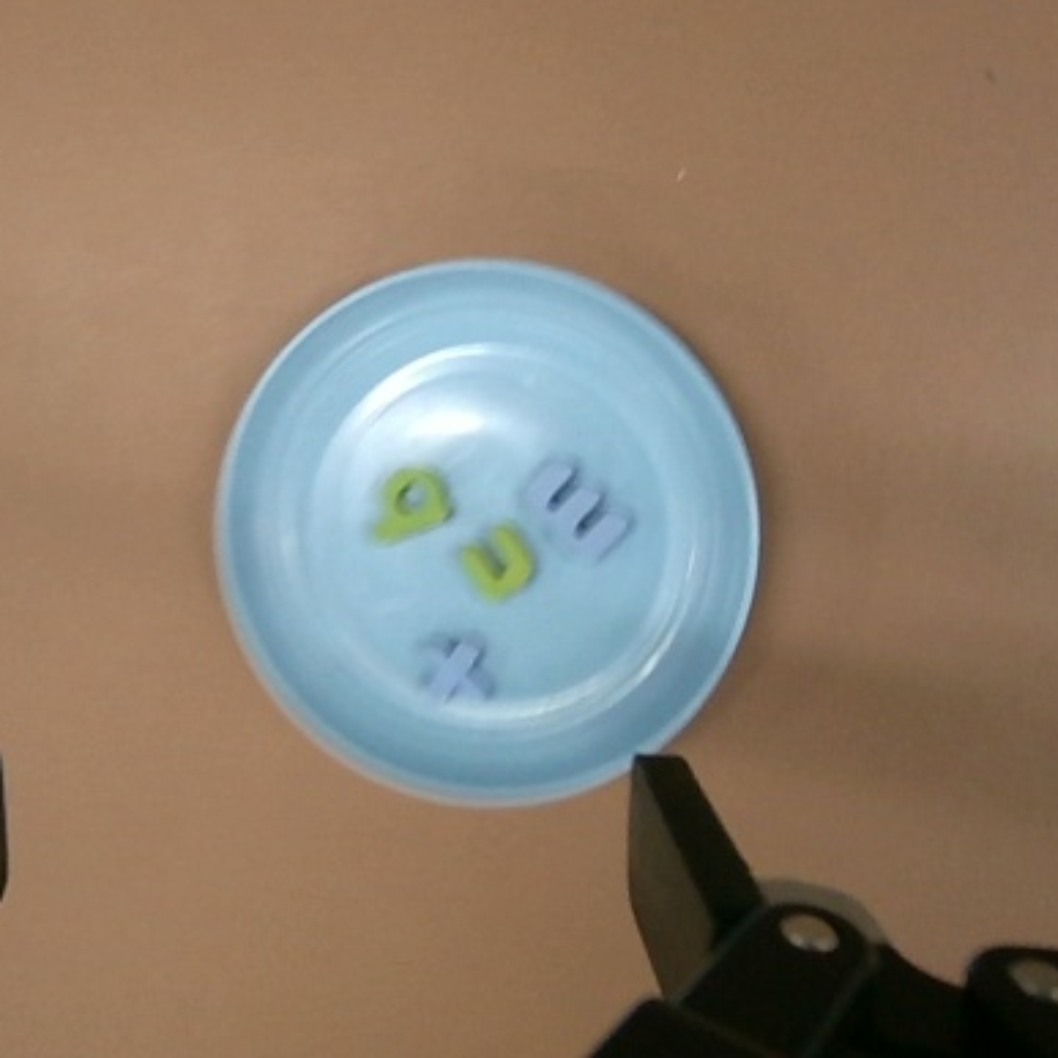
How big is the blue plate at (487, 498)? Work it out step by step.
Actual size ≈ 19.9 cm
Edges: (487, 261), (487, 802)
Size in the image = 802 - 261 = 541 px
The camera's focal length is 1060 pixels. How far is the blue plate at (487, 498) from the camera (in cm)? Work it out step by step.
Distance = focal length · actual size / size in the image = 1060 · 19.9 / 541 = 39.0 cm
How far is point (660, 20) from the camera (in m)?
0.395
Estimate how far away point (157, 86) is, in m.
0.439
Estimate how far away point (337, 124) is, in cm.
42.3
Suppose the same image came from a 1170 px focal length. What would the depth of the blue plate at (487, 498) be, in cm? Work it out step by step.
Distance = focal length · actual size / size in the image = 1170 · 19.9 / 541 = 43.0 cm
